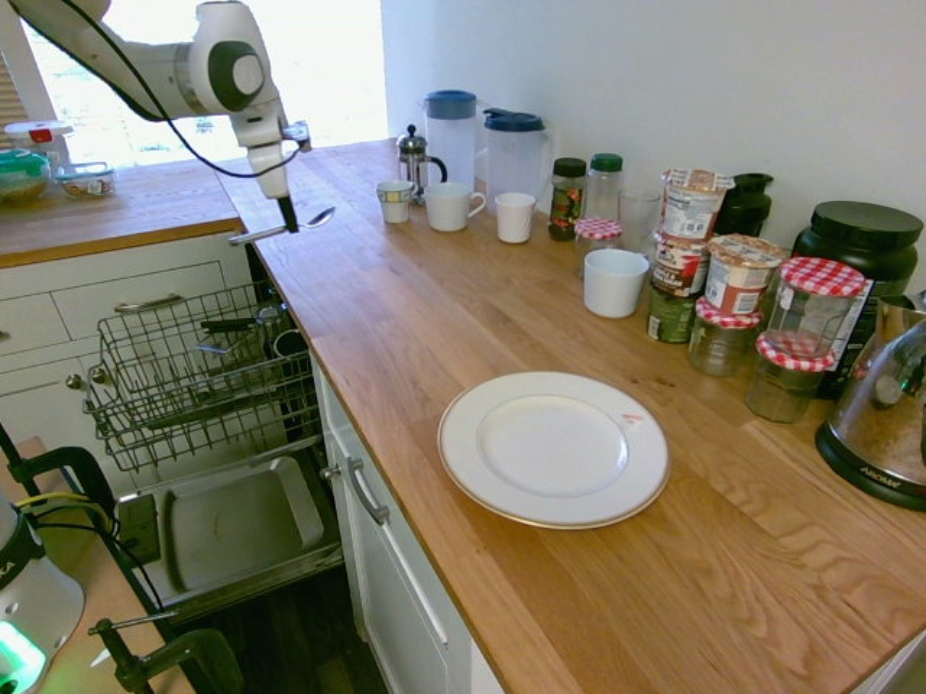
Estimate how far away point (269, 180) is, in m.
0.844
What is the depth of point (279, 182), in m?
0.851
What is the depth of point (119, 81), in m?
0.714
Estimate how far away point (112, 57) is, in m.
0.686
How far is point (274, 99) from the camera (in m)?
0.849
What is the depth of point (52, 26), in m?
0.570
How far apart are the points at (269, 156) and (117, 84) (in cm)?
20.1
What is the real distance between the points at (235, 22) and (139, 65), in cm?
14.0
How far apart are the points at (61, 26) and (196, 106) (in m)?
0.190
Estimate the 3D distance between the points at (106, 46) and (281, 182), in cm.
26.1
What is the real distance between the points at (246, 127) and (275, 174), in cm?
7.4
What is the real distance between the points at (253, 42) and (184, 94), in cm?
13.8
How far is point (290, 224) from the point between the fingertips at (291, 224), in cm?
1.1
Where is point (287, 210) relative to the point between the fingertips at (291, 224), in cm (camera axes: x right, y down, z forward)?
0.3, -1.8, -3.3
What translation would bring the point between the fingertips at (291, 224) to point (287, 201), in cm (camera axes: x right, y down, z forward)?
0.7, -3.0, -4.5
